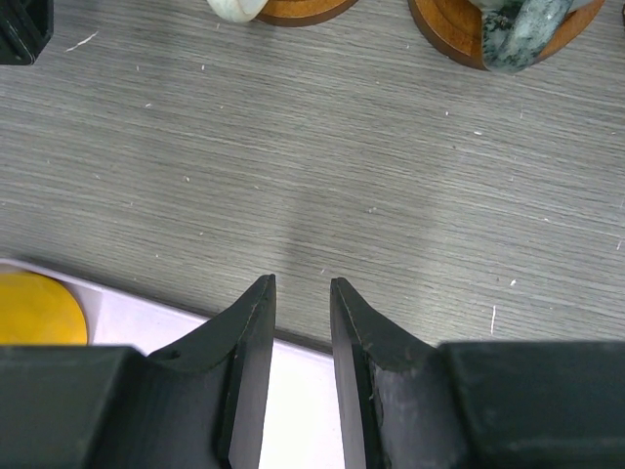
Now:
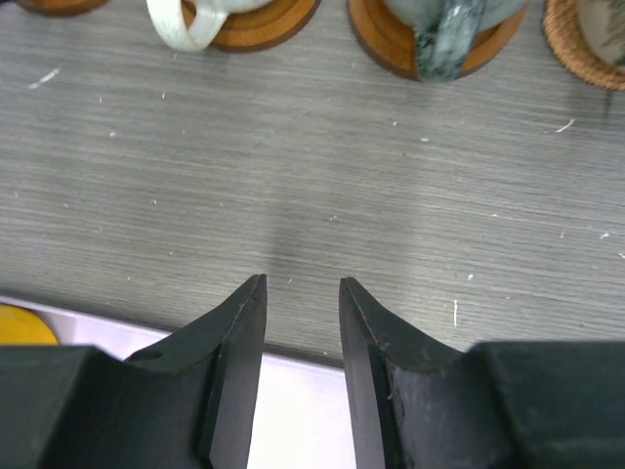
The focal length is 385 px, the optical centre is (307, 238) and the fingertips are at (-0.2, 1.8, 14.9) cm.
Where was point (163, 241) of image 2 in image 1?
[193, 220]
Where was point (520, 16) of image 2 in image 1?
[602, 1]
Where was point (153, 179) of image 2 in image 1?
[188, 155]
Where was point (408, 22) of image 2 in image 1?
[476, 2]
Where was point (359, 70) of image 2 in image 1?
[414, 53]
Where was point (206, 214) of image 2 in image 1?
[240, 196]
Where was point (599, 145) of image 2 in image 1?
out of view
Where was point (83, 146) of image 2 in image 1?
[118, 115]
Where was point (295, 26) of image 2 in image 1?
[348, 0]
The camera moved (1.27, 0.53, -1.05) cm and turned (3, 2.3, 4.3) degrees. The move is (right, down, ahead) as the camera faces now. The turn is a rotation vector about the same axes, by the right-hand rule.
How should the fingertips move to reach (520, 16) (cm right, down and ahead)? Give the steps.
Same point in image 1: (602, 1)
Lens distortion: small
Corrected for the turn = (602, 1) rotated by (-3, -2.3, -4.3) degrees = (553, 15)
Parallax in x = 553 - 520 = 33 px
Pixels from centre = 553 - 307 = 246 px
Depth = (focal length × move right - pixels from centre × move ahead) / parallax = (385 × 1.27 - 246 × (-1.05)) / 33 = (488.95 - (-258.3)) / 33 = 747.25 / 33 = 22.6 cm
Right of the camera ≈ 12.7 cm
Down from the camera ≈ -13.3 cm
Offset = (right, down, depth) - fingertips = (12.7, -13.3, 22.6) - (-0.2, 1.8, 14.9) = (12.9, -15.1, 7.7) cm
Would closing now pinch that exact spot? no
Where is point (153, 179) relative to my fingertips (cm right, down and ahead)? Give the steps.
Same point in image 1: (188, 155)
Lens distortion: small
Corrected for the turn = (188, 155) rotated by (-3, -2.3, -4.3) degrees = (167, 185)
Parallax in x = 167 - 153 = 14 px
Pixels from centre = 167 - 307 = -140 px
Depth = (focal length × move right - pixels from centre × move ahead) / parallax = (385 × 1.27 - (-140) × (-1.05)) / 14 = (488.95 - 147) / 14 = 341.95 / 14 = 24.4 cm
Right of the camera = (x - centre x) × depth / focal length = (153 - 307) × 24.4 / 385 = -9.8 cm
Down from the camera = (y - centre y) × depth / focal length = (179 - 238) × 24.4 / 385 = -3.7 cm
Offset = (right, down, depth) - fingertips = (-9.8, -3.7, 24.4) - (-0.2, 1.8, 14.9) = (-9.6, -5.5, 9.5) cm
Would closing now pinch that exact spot? no
